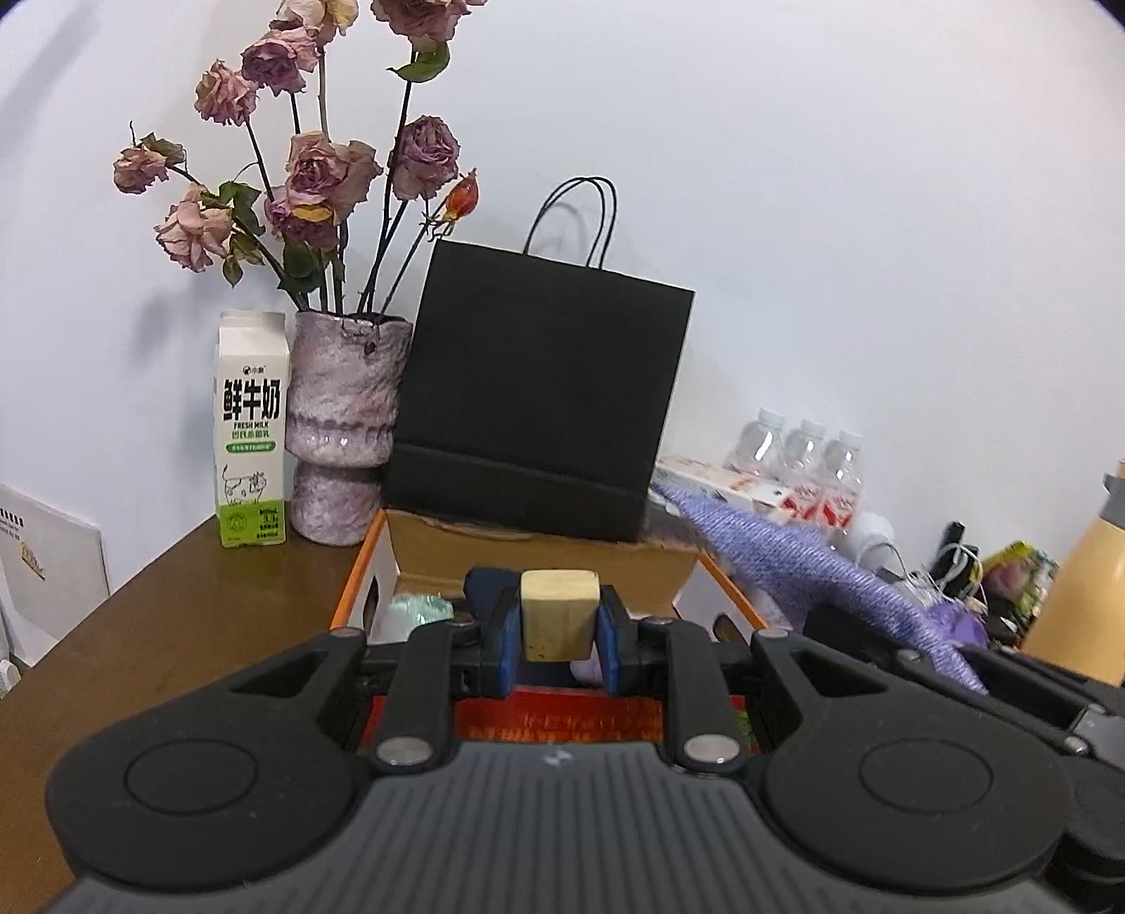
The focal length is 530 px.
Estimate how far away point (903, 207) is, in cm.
53.9
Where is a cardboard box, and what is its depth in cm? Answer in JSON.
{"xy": [408, 553], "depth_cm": 48.6}
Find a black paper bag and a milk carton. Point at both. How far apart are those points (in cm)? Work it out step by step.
Black paper bag: pixel (541, 369), depth ≈ 48.4 cm
Milk carton: pixel (252, 375), depth ≈ 42.6 cm
Difference in the image plane ≈ 27.1 cm
Depth difference = 48.4 − 42.6 = 5.8 cm
Distance = √(difference in the image plane² + depth difference²) = √(27.1² + 5.8²) = 27.7 cm
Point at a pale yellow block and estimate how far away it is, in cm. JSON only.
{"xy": [560, 601], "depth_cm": 13.3}
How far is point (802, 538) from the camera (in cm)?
16.5
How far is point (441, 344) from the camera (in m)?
0.475
